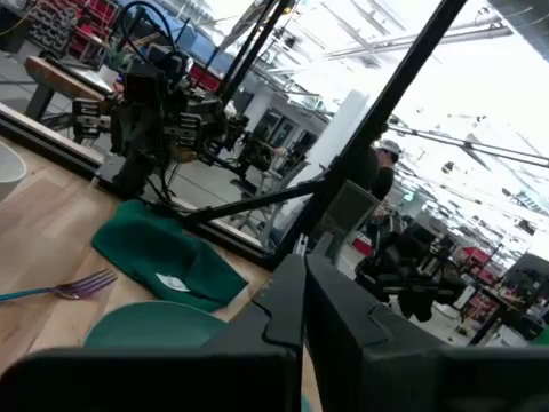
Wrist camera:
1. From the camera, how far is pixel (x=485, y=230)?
470.2 cm.
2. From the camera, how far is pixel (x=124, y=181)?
72.8 cm.
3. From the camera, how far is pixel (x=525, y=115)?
385.0 cm.
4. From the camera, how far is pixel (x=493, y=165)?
450.5 cm.
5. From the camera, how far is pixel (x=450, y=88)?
427.1 cm.
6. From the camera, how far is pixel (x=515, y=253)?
449.7 cm.
